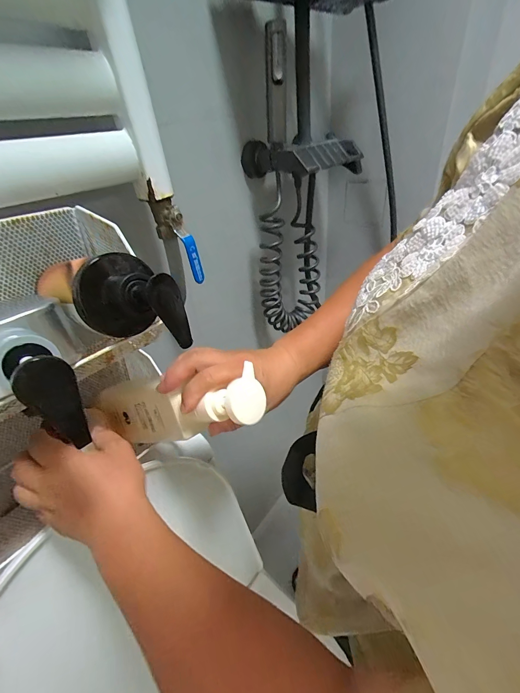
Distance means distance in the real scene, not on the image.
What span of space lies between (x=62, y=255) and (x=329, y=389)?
31.8cm

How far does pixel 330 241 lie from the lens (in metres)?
0.872

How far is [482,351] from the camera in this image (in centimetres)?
14.8

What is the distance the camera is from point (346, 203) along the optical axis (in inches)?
31.73

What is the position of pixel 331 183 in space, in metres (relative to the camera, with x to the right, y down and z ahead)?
(0.172, -0.393, 0.755)

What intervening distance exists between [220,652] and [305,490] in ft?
0.413

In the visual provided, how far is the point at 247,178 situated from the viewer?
595 millimetres

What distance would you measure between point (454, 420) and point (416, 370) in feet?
0.128

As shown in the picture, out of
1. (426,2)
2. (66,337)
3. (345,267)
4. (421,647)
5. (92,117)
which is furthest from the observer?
(345,267)

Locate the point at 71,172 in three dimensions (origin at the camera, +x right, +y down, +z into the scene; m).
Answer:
(-0.196, -0.181, 0.326)

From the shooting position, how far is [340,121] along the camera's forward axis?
2.365ft

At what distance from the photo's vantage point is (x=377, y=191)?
799 mm

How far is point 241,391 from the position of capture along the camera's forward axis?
0.268m

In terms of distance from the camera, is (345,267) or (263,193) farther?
(345,267)

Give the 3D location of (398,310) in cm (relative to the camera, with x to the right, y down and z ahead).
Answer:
(8.9, -2.3, 20.3)

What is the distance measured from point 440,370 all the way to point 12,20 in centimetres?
43.9

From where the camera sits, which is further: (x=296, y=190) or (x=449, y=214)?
(x=296, y=190)

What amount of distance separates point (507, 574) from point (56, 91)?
44.7cm

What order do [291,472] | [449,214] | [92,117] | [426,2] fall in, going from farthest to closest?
[426,2] > [92,117] > [291,472] > [449,214]

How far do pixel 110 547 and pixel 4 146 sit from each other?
34.9cm

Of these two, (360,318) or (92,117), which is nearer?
(360,318)

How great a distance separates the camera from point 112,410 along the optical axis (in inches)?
16.22

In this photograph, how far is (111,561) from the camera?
21.5 centimetres
